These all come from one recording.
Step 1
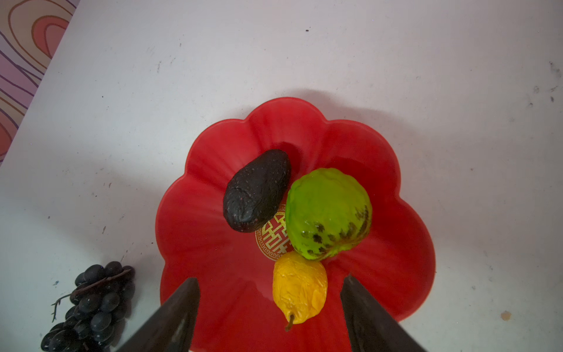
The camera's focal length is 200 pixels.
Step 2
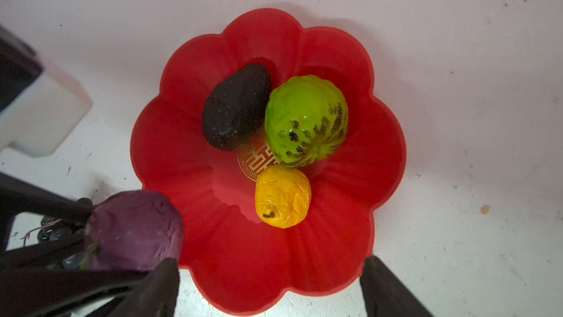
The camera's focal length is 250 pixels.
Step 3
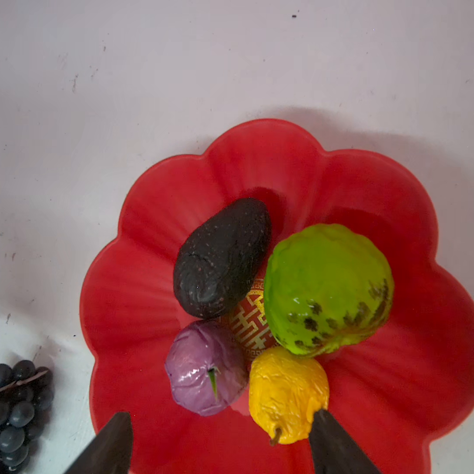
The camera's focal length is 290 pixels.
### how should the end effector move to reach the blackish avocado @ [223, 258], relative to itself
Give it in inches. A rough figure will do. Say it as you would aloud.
right zero inches, up zero inches, forward four inches

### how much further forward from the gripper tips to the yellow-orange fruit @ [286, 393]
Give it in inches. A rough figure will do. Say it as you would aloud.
two inches

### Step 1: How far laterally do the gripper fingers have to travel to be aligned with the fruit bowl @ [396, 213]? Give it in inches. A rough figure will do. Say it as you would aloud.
right four inches

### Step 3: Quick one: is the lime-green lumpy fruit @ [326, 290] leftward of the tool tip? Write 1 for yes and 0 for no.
0

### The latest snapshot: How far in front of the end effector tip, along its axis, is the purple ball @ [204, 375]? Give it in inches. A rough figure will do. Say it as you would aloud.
three inches

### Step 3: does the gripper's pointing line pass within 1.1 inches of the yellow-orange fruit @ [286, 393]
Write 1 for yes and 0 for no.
0

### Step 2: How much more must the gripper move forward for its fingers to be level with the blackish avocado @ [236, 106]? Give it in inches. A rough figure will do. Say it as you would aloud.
six inches

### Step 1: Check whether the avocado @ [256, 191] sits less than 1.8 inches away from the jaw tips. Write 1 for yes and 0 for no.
0

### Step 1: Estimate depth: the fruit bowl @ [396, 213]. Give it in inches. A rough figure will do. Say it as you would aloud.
six inches

